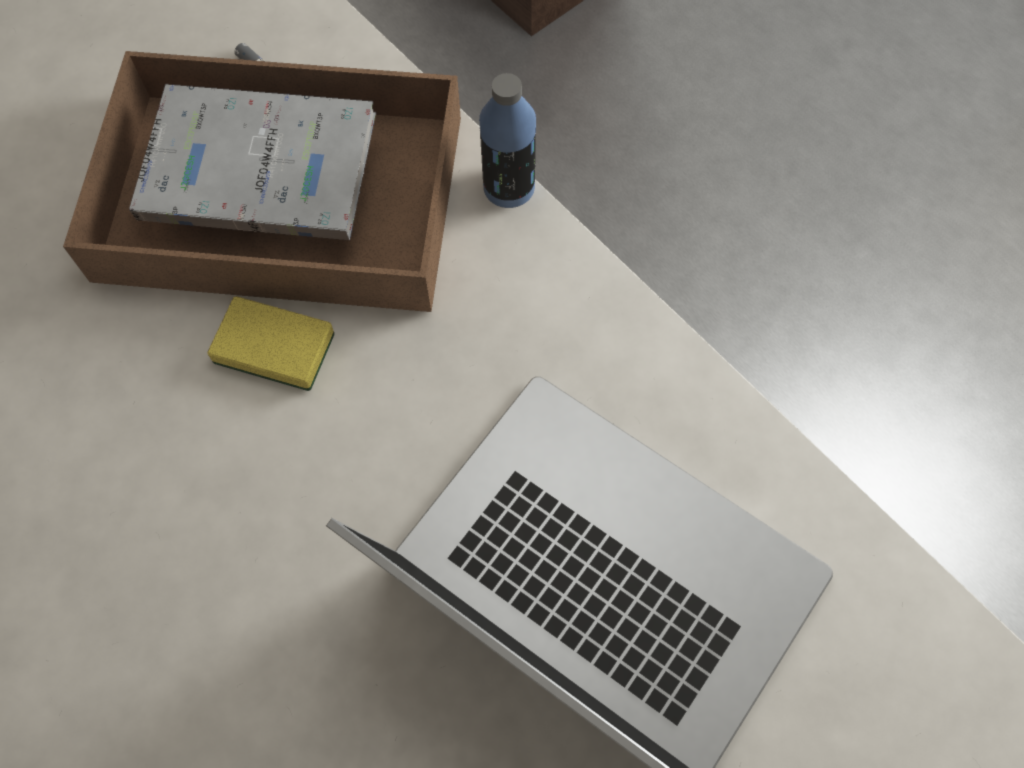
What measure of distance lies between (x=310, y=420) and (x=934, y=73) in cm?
196.1

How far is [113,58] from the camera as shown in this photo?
130.5cm

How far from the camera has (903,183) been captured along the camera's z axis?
2.349 metres

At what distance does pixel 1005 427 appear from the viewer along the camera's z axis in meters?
2.111

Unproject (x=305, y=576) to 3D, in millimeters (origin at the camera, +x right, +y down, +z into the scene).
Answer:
(-201, 187, 1039)

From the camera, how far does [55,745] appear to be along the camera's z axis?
97.8cm

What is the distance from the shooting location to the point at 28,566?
1.046m

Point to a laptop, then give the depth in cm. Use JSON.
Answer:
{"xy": [609, 578], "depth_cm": 102.2}

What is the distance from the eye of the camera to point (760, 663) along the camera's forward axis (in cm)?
98.9

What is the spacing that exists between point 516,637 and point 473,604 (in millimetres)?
51

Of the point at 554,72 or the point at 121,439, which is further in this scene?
the point at 554,72

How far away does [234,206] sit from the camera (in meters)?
1.134

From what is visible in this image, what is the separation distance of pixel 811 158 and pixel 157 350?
5.531 ft

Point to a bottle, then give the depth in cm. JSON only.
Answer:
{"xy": [508, 144], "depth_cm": 110.3}

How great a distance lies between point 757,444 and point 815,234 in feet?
4.362

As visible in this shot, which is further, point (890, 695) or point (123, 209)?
point (123, 209)

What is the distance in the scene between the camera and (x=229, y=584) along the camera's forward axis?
3.402 feet

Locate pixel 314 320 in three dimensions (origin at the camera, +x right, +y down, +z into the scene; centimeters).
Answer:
(-20.8, -6.7, 112.7)

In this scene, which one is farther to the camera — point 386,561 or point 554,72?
point 554,72
